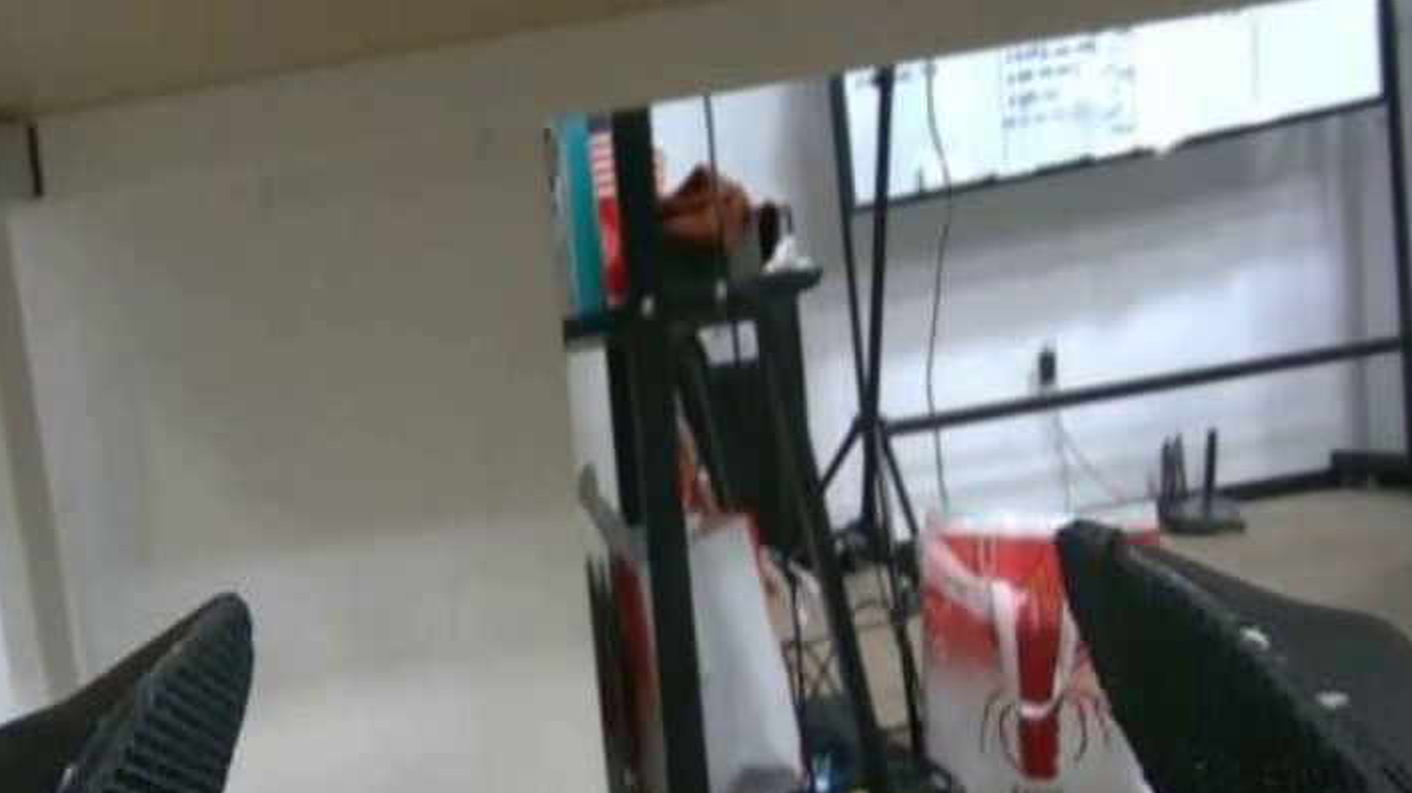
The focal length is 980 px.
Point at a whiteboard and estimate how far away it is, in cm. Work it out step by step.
Location: (1024, 109)
Opposite edges: (892, 132), (1378, 49)
Apparent size = sqrt((1378 - 892)^2 + (132 - 49)^2) = 493 px
True size ≈ 131.3 cm
Depth = focal length * true size / apparent size = 980 * 131.3 / 493 = 261.0 cm
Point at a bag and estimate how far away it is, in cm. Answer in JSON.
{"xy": [1024, 729], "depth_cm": 129.4}
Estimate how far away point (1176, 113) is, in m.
2.57
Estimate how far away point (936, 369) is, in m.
2.91
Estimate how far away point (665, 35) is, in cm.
69.7
